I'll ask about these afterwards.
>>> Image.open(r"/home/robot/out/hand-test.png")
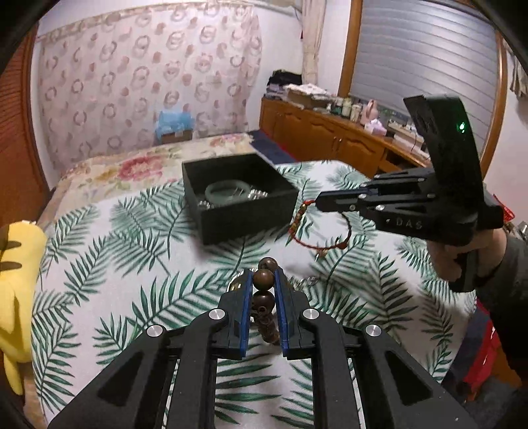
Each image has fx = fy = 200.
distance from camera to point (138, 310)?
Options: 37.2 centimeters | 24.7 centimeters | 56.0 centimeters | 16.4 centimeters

16.4 centimeters

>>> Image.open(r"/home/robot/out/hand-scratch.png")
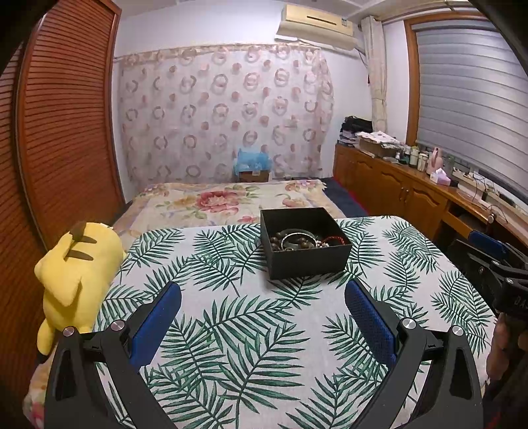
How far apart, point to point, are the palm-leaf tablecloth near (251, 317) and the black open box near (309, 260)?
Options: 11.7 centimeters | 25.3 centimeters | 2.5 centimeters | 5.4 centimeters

11.7 centimeters

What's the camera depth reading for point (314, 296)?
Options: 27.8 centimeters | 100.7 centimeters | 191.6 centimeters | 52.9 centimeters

27.8 centimeters

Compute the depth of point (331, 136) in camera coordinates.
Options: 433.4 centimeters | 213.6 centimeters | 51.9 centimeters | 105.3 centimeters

213.6 centimeters

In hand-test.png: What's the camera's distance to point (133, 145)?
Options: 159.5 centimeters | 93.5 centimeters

159.5 centimeters

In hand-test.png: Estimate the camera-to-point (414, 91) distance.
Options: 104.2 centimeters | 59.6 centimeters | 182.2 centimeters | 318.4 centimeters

104.2 centimeters

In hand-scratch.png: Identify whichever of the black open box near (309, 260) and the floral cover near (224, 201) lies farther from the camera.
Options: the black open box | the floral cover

the floral cover

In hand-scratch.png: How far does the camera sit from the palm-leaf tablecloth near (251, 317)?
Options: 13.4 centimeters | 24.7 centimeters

24.7 centimeters

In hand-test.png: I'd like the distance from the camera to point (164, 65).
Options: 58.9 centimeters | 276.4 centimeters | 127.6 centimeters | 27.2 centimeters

127.6 centimeters

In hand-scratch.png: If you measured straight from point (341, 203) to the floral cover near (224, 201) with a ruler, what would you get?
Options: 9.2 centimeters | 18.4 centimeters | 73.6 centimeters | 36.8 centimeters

73.6 centimeters

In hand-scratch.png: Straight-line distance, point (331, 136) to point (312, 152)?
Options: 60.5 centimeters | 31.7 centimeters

31.7 centimeters

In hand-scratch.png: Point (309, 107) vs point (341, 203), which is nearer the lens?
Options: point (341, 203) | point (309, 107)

point (341, 203)

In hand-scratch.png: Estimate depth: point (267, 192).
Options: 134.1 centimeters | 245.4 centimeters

134.1 centimeters

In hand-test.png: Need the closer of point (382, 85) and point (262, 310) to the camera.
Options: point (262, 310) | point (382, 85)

point (262, 310)

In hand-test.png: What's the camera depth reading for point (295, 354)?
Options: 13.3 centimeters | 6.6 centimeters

6.6 centimeters

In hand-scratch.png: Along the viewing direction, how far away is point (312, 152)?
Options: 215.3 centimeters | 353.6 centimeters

215.3 centimeters

